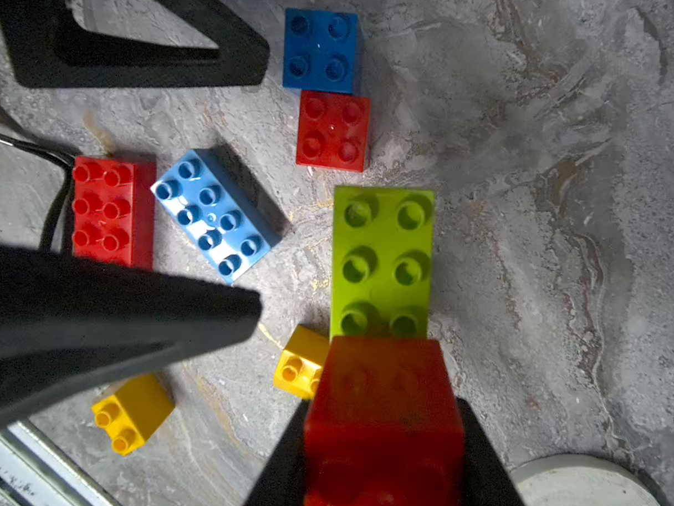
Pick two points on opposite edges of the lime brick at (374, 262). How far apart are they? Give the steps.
Real size ≈ 3.1 cm
Edges: (332, 261), (430, 264)
Size in pixels = √((430 − 332)² + (264 − 261)²) = 98 px
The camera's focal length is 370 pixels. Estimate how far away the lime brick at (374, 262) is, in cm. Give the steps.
Distance from the camera = focal length × real size ÷ size in pixels = 370 × 3.1 ÷ 98 = 11.7 cm
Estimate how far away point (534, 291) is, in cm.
21.6
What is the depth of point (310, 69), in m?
0.166
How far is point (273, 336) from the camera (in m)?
0.226
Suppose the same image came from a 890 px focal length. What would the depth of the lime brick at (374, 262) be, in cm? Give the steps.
Distance from the camera = focal length × real size ÷ size in pixels = 890 × 3.1 ÷ 98 = 28.2 cm
